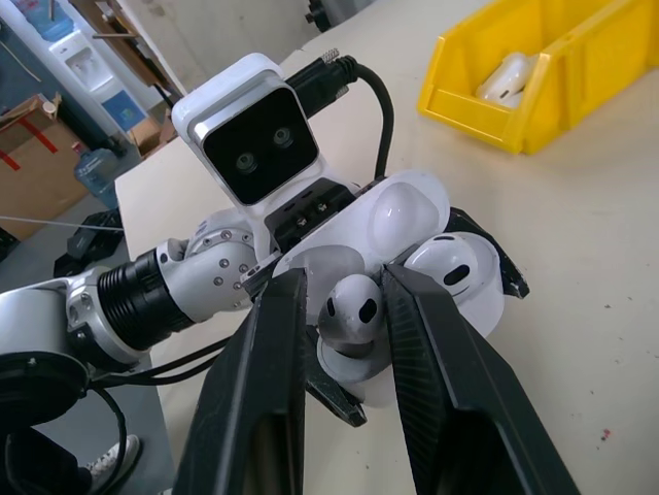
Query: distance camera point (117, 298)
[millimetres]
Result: ~238 millimetres.
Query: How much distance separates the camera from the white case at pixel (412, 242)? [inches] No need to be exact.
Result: ~5 inches.
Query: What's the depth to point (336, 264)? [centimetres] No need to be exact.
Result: ~12 centimetres.
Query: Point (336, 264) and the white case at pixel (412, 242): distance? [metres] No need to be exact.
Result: ~0.02 metres.
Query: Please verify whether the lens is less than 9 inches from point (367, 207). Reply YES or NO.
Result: YES.
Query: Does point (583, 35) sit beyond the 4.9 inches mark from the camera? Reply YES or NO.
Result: YES.
